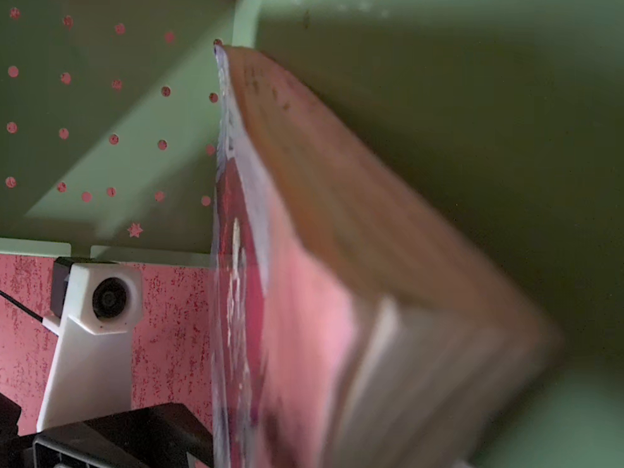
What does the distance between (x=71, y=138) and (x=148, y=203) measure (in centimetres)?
6.2

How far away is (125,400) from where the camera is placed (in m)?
0.20

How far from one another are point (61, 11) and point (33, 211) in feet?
0.39

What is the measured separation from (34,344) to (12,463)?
0.47 meters

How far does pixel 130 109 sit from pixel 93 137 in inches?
1.17

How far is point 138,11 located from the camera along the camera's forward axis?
0.26 m

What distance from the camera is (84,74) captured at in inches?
9.92

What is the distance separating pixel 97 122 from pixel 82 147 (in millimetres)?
18

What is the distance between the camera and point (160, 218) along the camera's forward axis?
0.902ft

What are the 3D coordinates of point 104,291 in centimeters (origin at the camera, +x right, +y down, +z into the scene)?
(-10.4, 2.7, 19.5)

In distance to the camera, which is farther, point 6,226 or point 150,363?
point 150,363

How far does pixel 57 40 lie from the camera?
0.24 meters

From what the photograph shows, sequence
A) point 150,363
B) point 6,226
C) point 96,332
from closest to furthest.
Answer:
point 96,332 → point 6,226 → point 150,363

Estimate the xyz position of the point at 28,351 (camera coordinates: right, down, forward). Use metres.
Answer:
(-0.412, 0.161, 0.534)

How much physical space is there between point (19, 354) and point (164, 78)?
490 mm

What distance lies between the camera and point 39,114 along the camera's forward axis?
0.24 metres

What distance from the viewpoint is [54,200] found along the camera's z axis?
247 mm

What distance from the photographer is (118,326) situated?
0.644 feet

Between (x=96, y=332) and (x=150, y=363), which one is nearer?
(x=96, y=332)

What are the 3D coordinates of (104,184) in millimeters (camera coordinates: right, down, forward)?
(-136, -31, 260)

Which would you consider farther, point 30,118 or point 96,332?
point 30,118

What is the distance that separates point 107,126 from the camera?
25.9cm

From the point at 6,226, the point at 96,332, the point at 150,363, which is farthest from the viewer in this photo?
the point at 150,363
